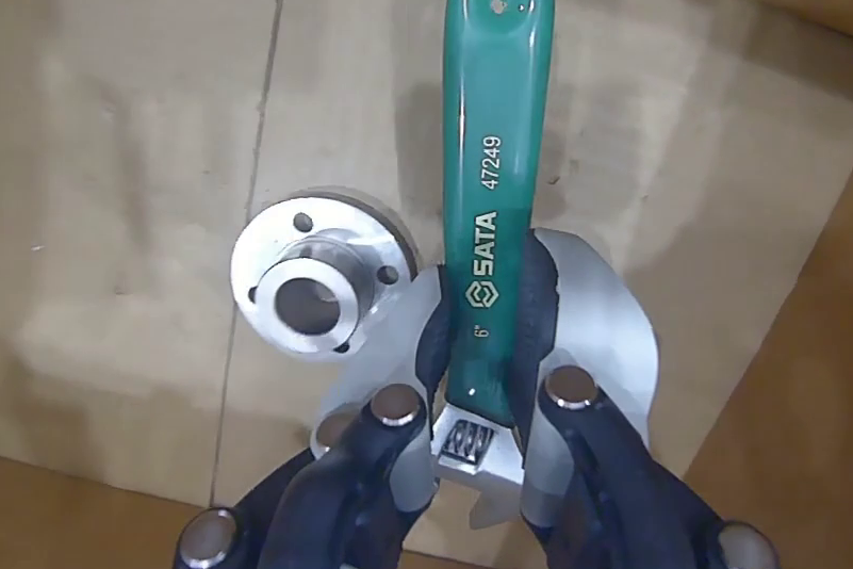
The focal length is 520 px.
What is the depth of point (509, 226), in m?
0.12
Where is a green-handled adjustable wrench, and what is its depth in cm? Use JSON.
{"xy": [501, 2], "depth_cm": 9.8}
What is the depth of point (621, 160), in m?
0.15
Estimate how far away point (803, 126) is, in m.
0.15
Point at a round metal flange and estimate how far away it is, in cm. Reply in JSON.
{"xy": [316, 269], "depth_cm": 14.3}
